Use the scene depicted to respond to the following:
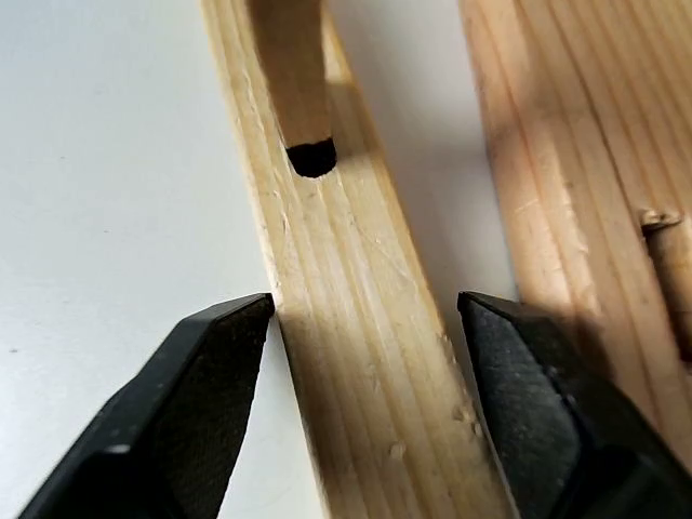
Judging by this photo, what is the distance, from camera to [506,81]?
113 mm

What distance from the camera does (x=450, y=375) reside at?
82 millimetres

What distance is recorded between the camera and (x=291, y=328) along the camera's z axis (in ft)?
0.288

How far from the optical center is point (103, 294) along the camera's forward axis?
102 mm

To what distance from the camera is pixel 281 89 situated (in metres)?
0.067

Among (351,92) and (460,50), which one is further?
(460,50)

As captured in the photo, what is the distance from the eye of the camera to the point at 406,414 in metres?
0.081

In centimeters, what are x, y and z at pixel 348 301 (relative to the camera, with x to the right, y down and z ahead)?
(-0.2, 0.5, 8.8)

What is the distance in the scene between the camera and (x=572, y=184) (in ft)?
0.314

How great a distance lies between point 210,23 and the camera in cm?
11.3

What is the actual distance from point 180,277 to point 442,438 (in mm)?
90

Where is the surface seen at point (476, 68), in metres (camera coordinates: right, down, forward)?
(0.045, -0.082, 0.127)

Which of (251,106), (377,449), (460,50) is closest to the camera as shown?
(377,449)

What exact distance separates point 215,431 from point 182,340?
21mm

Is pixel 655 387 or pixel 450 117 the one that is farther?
pixel 450 117

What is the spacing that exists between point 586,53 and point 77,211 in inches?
6.88

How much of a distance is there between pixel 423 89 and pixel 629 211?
8.2 centimetres

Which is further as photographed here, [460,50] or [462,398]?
[460,50]

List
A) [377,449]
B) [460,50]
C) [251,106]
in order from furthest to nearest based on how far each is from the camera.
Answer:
[460,50] > [251,106] > [377,449]

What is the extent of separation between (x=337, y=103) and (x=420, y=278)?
0.187 feet

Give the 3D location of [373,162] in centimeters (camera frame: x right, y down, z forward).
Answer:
(0.4, -3.4, 9.4)

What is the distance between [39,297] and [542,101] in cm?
16.7

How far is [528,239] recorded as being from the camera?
0.104 meters
